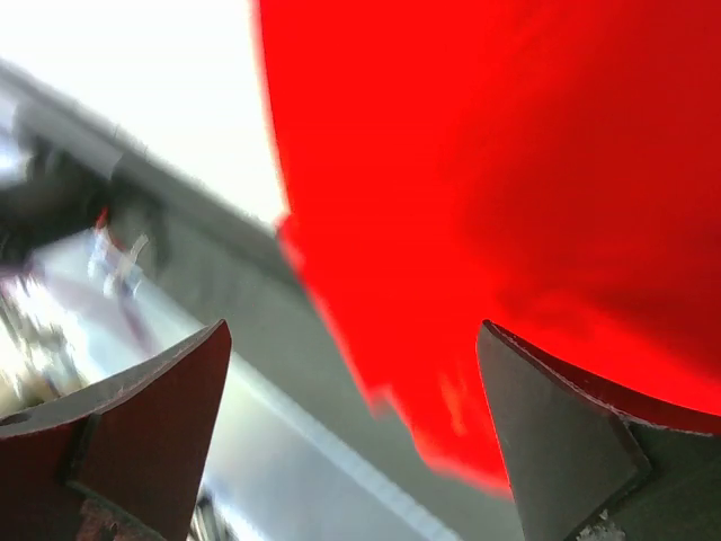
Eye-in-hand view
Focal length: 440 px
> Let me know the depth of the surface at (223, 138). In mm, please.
225mm
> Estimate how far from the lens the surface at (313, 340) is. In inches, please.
10in
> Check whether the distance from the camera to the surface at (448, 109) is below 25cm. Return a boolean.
True
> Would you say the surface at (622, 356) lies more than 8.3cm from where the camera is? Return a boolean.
True
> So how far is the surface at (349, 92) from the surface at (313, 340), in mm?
147mm
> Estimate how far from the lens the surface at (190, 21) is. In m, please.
0.20m
